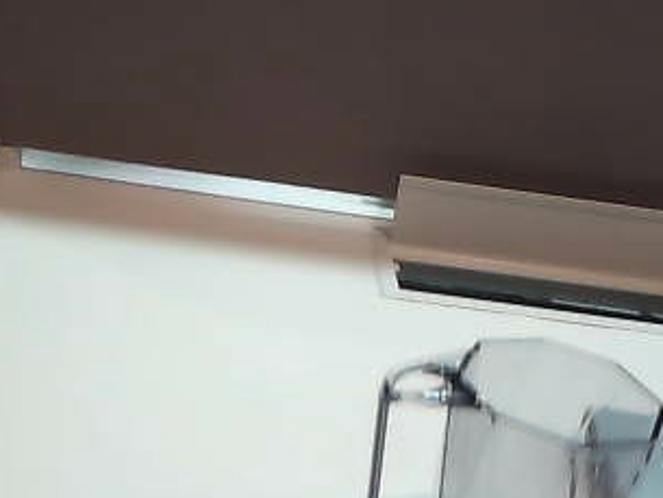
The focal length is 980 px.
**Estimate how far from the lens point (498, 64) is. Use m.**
0.760m

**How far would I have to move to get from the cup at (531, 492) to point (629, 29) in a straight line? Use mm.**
483mm

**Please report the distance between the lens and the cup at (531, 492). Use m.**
0.364m

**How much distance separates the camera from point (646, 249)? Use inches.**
30.9in

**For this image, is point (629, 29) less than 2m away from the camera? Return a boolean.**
true

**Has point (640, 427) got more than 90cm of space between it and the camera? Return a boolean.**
false

